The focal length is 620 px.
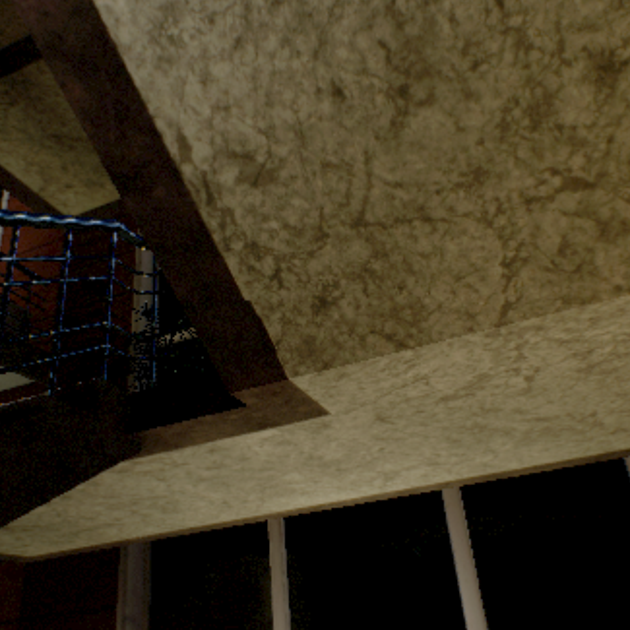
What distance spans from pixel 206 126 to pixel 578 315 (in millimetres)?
1364

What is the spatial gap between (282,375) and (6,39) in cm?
402

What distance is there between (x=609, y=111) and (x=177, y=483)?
2840 mm

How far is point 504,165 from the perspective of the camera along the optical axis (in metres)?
1.85

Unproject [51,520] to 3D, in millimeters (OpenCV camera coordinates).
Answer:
(-1729, 1348, 4030)

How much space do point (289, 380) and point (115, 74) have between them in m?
1.20

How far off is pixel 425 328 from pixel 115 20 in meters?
1.35

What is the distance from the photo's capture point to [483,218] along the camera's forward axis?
194 cm

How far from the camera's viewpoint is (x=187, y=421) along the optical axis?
2.65 m

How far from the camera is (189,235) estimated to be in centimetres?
210

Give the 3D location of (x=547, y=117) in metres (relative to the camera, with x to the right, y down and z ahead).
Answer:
(0.66, -0.56, 1.77)

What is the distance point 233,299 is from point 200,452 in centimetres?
115

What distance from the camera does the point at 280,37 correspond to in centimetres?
176

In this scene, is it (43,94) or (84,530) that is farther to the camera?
(43,94)

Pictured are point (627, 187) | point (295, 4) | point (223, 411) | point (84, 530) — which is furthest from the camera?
point (84, 530)

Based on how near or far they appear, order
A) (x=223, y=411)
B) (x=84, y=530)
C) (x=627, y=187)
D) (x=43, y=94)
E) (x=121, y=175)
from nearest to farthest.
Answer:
(x=627, y=187) < (x=121, y=175) < (x=223, y=411) < (x=84, y=530) < (x=43, y=94)

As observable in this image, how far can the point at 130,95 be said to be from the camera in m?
1.89

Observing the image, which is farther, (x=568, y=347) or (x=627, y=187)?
(x=568, y=347)

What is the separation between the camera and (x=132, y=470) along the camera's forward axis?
10.5 feet

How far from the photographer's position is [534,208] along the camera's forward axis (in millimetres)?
1908

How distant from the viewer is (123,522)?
168 inches

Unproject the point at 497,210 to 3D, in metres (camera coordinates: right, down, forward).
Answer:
(0.56, -0.32, 1.93)

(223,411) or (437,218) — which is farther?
(223,411)
